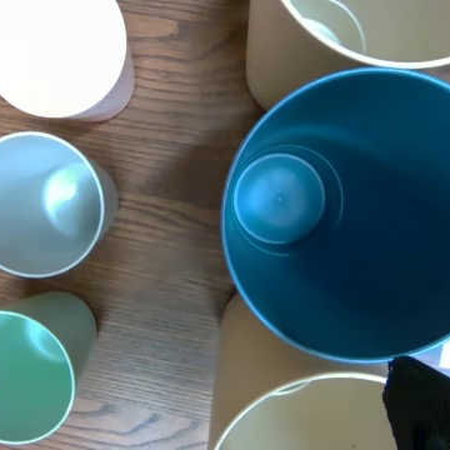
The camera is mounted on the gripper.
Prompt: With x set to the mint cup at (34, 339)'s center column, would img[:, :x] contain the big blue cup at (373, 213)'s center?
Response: No.

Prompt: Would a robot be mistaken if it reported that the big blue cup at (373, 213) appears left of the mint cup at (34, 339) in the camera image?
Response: Yes.

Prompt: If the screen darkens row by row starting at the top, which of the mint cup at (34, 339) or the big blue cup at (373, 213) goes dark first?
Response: The big blue cup.

